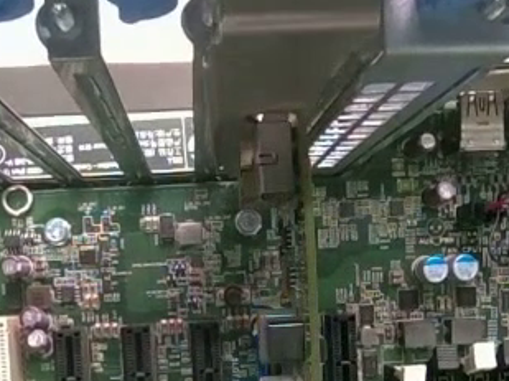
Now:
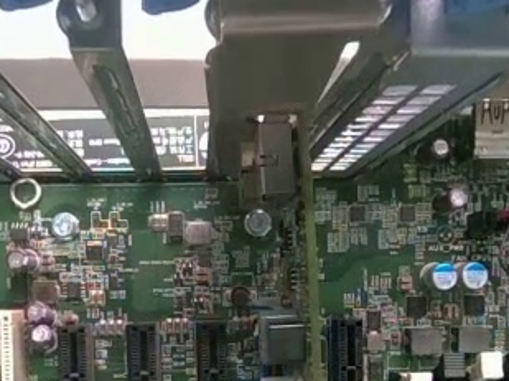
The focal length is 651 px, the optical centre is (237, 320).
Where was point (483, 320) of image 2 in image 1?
[475, 311]
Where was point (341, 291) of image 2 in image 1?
[333, 286]
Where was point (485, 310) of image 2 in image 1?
[477, 301]
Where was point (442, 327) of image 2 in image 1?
[435, 319]
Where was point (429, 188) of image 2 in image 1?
[417, 182]
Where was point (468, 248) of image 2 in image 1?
[458, 240]
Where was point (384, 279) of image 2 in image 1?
[376, 273]
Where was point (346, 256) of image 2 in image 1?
[337, 252]
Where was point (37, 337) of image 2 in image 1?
[32, 342]
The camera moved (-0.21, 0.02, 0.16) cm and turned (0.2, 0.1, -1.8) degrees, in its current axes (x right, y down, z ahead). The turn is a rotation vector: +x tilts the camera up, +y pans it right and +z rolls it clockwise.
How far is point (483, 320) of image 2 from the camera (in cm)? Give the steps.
Same point in image 1: (475, 311)
Lens distortion: small
Corrected for the turn = (475, 311) rotated by (-0.2, -0.1, 1.8) degrees = (474, 321)
Parallax in x = 474 - 483 = -9 px, too small to triangulate
Estimated depth ~ 20.4 cm
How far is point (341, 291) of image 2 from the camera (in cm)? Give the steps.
Same point in image 1: (333, 286)
Lens distortion: small
Corrected for the turn = (333, 286) rotated by (-0.2, -0.1, 1.8) degrees = (333, 291)
Parallax in x = 333 - 341 = -8 px, too small to triangulate
Estimated depth ~ 20.1 cm
